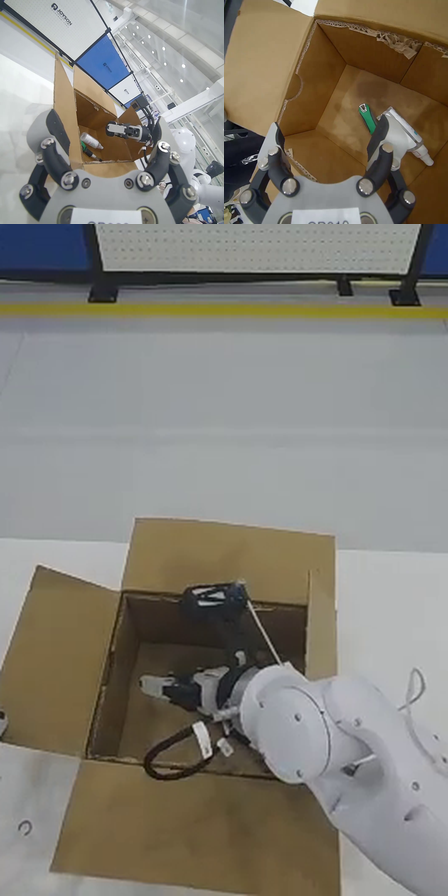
1 m — is the bottle near <89, 139> closer than that to the camera? Yes
How far are the bottle near <89, 139> and point <5, 177> from each other (metres)? Digits only. 0.28
How far does the camera sit from point <70, 58> (metres)? Digits only. 2.27
Could you estimate how far point <12, 97> is from the camera (metres)? Digits only. 0.29
Can you tell if point <41, 82> is closer to the camera than point <151, 18>? Yes
does point <132, 2> exceed 4 m in distance from the camera Yes
Point <5, 177> closer than 0.5 m to the lens? Yes
I need to know: is point <199, 17> over 3 m from the camera? Yes
